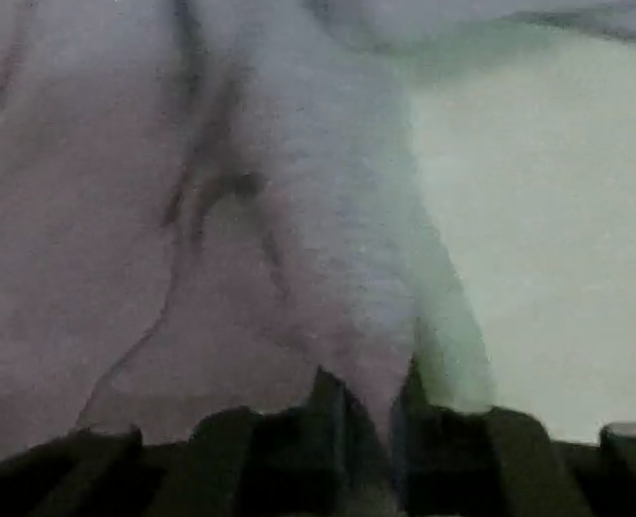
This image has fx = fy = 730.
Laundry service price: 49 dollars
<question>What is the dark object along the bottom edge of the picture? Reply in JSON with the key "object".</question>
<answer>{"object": "gripper"}</answer>
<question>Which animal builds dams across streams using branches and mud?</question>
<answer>The beaver</answer>
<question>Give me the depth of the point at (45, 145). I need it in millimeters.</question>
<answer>200 mm</answer>
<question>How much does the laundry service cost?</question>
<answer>The laundry service costs 49 dollars.</answer>
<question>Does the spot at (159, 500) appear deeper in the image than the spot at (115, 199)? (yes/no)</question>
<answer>no</answer>
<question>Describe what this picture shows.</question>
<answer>A dark gripper is at the bottom of the view, with folded greyish fabric between its jaws and a pale surface on the right.</answer>
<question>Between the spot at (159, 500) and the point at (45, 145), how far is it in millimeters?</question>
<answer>151 mm</answer>
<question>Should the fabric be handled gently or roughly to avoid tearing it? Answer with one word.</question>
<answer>Gently</answer>
